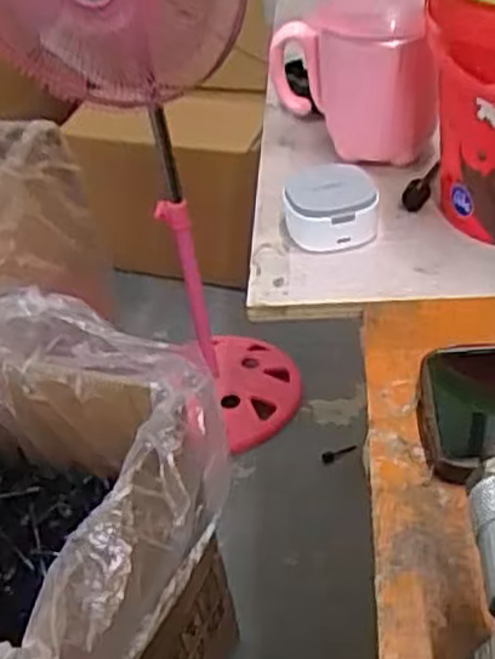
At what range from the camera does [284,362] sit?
145.3 cm

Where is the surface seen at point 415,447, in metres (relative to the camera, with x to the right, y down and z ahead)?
(0.075, 0.053, 0.352)

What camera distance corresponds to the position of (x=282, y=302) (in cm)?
45.4

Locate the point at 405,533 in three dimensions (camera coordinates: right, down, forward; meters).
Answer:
(0.064, 0.083, 0.315)

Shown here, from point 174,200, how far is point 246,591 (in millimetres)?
576

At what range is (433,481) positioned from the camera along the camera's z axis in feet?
1.095

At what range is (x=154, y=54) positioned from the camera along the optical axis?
111.6 cm

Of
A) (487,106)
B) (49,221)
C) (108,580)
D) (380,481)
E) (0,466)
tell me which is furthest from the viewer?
(49,221)

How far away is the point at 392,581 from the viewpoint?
0.297m

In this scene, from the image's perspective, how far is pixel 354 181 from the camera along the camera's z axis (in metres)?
0.494

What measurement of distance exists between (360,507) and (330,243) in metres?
0.772

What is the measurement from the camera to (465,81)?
0.423 m

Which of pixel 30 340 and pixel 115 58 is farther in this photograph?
pixel 115 58

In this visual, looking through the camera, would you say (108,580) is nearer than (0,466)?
Yes

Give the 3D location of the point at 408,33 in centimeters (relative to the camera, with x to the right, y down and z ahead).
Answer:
(9.2, -16.3, 48.6)

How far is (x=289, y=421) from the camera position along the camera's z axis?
1.377 metres

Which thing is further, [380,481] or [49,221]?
[49,221]

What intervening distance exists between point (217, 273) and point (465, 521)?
143.1 centimetres

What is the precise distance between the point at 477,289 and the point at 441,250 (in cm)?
4.3

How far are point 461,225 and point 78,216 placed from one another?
899 millimetres

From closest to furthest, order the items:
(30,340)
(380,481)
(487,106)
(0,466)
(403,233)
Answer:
(380,481), (487,106), (403,233), (30,340), (0,466)

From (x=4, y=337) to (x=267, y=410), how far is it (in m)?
0.610

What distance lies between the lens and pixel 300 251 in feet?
1.604
